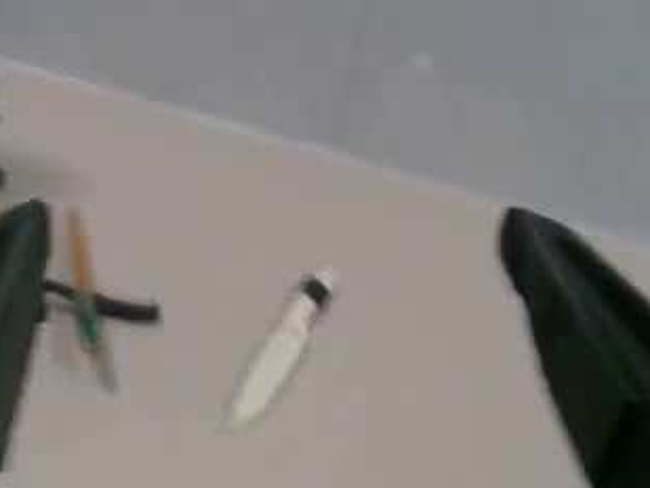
Who's closer to the camera, the spot at pixel (177,114) or the spot at pixel (209,430)?
=> spot at pixel (209,430)
Tell me how far into the scene the spot at pixel (402,249) sits, measured from the camera. In centimetres, please. Leave out the unit.
=> 68.1
Looking at this photo, what's the depth of the spot at pixel (581,13)? In centimetres, please. Leave out the unit.
=> 71.5
So how far away from us is the spot at pixel (627,324) in this picture? In centimetres, please. Leave out the unit.
=> 10.2
What distance separates the spot at pixel (550,97) from the camera? In centimetres, please. Leave out the unit.
=> 75.4
Check whether the distance from the camera to the spot at pixel (392,459) is below 20 centimetres. (yes/no)
=> No
